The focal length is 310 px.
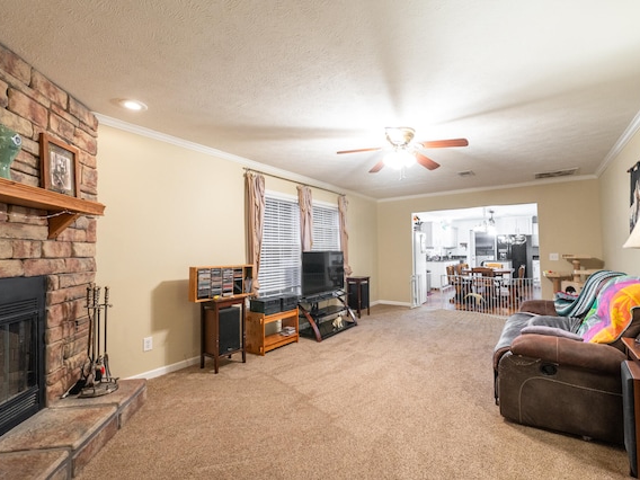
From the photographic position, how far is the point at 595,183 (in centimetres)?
501

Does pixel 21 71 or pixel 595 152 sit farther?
pixel 595 152

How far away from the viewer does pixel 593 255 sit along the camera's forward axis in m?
4.99

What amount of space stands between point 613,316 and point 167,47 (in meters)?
3.37

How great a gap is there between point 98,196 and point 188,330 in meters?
1.63

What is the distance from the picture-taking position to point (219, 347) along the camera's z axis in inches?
130

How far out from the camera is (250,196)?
4.19 meters

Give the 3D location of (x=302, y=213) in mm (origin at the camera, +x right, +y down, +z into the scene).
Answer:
(-275, -426, 5056)

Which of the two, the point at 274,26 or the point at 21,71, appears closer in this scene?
the point at 274,26

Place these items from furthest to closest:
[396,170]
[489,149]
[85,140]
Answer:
[396,170], [489,149], [85,140]

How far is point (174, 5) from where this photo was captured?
1594mm

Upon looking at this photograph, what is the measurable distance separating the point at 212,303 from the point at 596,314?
3.52 metres

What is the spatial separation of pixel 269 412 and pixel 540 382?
6.42 ft

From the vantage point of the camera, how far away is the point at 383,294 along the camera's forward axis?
23.5 ft

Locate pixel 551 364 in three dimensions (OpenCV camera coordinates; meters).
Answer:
(1.57, 0.84, 2.09)

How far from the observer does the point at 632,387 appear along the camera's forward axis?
165cm

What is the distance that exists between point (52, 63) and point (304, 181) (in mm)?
3455

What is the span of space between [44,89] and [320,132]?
216 centimetres

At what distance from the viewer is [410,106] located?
104 inches

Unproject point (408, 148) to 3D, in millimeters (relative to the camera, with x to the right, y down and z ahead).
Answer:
(913, -946, 3213)

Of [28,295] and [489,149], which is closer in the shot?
[28,295]

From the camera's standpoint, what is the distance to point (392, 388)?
2849 millimetres

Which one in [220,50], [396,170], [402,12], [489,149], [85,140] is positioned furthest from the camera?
[396,170]
